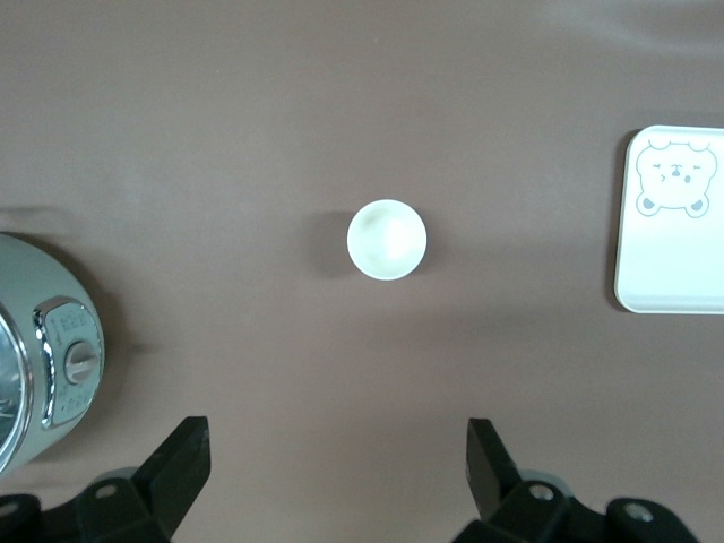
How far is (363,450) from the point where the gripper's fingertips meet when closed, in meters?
0.40

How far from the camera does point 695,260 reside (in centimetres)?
53.4

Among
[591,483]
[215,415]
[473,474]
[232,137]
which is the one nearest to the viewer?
[473,474]

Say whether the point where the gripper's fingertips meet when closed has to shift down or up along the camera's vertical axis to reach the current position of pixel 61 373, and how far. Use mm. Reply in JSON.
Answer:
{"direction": "down", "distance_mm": 26}

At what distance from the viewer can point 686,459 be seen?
0.57 metres

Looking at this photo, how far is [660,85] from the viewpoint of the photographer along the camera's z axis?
511mm

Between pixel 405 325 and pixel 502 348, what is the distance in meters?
0.12

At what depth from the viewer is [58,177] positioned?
1.556ft

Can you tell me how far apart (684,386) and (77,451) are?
749 mm

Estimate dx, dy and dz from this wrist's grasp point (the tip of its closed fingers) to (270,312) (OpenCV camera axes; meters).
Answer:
(-0.099, -0.020, 0.343)

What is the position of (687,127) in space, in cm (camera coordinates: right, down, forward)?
(38.1, -17.7, 51.5)

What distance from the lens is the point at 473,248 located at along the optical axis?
0.52m

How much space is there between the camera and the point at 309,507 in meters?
0.54

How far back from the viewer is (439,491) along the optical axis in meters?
0.55

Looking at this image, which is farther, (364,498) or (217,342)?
(364,498)

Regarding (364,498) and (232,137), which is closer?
(232,137)

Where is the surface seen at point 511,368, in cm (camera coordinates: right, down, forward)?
(17.9, 11.2, 53.5)

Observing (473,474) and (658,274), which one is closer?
(473,474)

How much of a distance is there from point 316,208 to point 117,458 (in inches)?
14.82

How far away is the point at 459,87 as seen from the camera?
49.5 centimetres

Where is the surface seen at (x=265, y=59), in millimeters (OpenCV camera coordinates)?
(-110, -237, 477)

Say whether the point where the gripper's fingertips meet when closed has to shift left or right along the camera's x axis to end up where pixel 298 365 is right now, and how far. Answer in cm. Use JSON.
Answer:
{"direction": "left", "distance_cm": 6.9}

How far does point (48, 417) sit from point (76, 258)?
179 mm

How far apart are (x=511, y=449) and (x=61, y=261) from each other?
22.64 inches

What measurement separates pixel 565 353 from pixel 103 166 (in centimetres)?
57.8

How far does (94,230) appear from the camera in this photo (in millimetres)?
483

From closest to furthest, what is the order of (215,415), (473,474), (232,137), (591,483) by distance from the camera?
(473,474)
(232,137)
(215,415)
(591,483)
